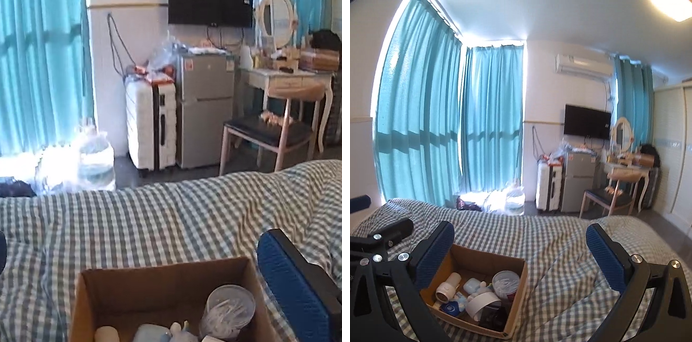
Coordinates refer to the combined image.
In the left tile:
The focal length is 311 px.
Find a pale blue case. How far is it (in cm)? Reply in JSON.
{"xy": [149, 339], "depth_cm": 34.7}
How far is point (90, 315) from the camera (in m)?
0.360
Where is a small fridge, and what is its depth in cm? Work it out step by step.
Pixel: (204, 107)
Edge pixels: (205, 53), (205, 165)
Apparent span = 165 - 53 = 112 px
Real span ≈ 79.9 cm
Depth = focal length × real span / apparent span = 311 × 79.9 / 112 = 221.9 cm
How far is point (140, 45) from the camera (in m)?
2.224
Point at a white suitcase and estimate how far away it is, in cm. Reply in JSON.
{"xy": [151, 120], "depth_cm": 200.9}
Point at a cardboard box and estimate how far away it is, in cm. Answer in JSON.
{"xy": [88, 306], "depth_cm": 35.9}
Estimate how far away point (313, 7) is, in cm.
232.2
